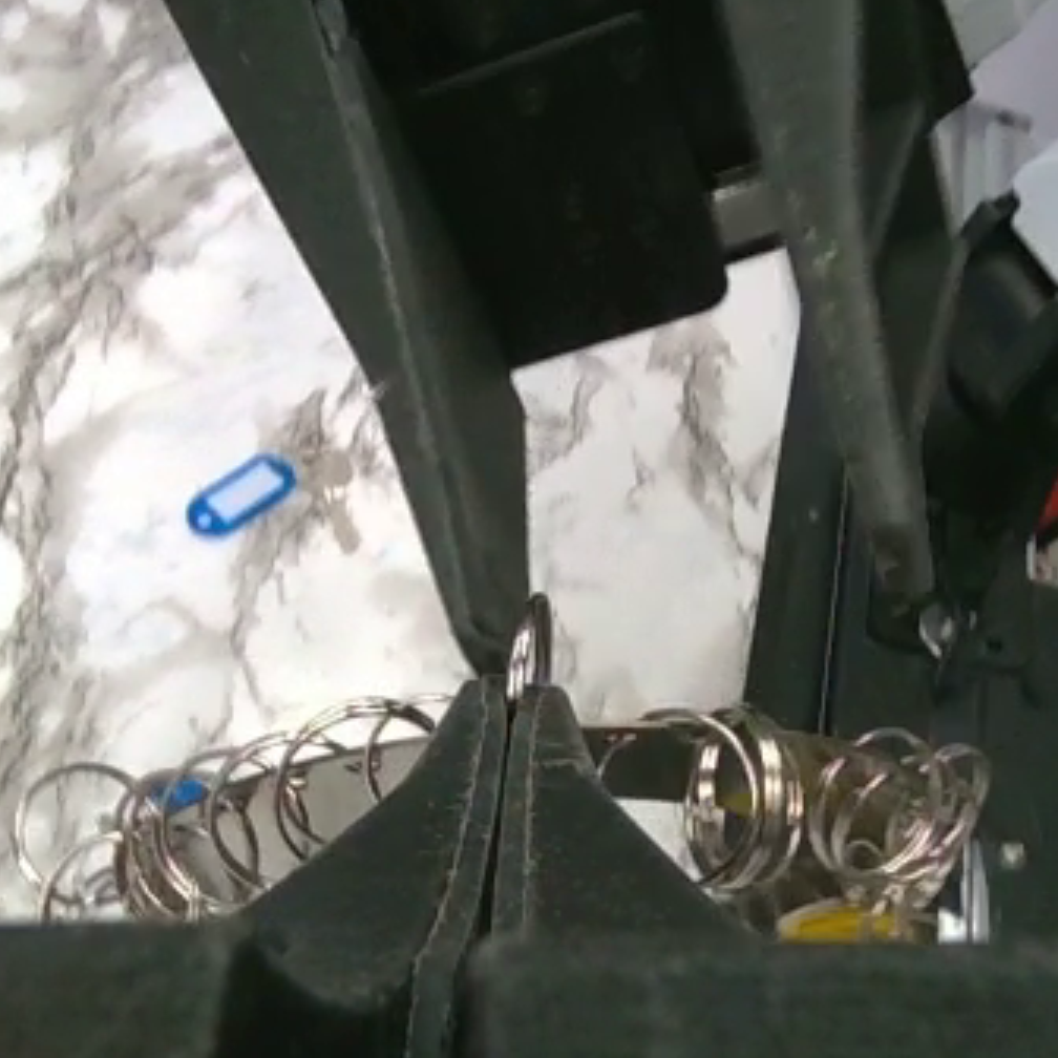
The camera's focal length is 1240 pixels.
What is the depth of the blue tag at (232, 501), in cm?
51.6
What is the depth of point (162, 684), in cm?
45.6
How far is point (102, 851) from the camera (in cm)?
41.9
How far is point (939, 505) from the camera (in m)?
0.549
